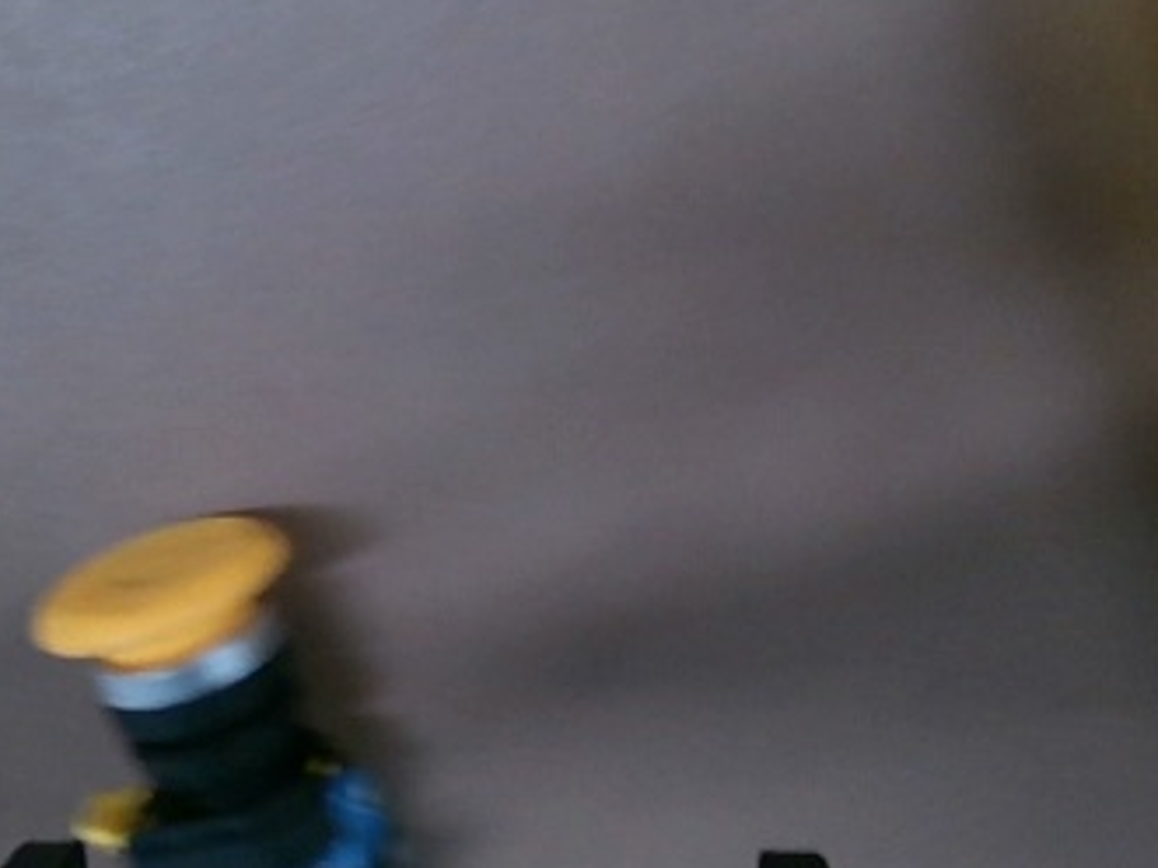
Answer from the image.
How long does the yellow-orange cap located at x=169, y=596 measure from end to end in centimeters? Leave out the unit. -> 3.9
